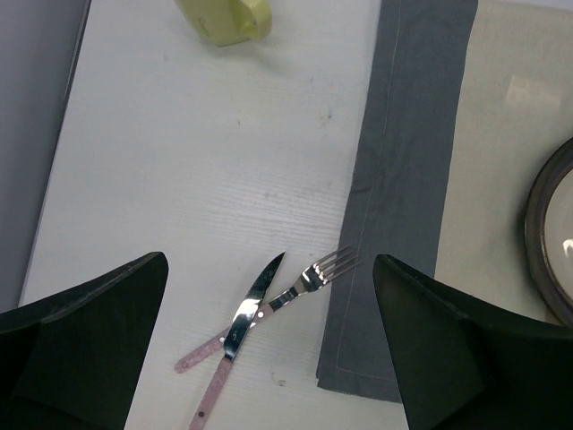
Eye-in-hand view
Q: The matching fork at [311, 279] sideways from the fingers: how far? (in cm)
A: That's 3.3 centimetres right.
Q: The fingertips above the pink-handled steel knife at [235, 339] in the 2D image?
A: Yes.
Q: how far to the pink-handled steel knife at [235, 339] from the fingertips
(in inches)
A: Distance is 8.8 inches.
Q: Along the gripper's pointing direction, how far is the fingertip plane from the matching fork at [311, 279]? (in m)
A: About 0.096 metres, forward only.
